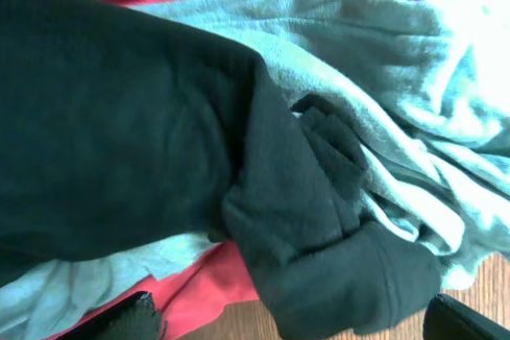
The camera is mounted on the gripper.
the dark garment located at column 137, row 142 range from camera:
5.6 inches
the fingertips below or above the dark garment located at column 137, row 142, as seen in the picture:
below
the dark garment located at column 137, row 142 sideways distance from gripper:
left by 2.6 inches
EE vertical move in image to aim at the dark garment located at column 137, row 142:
up
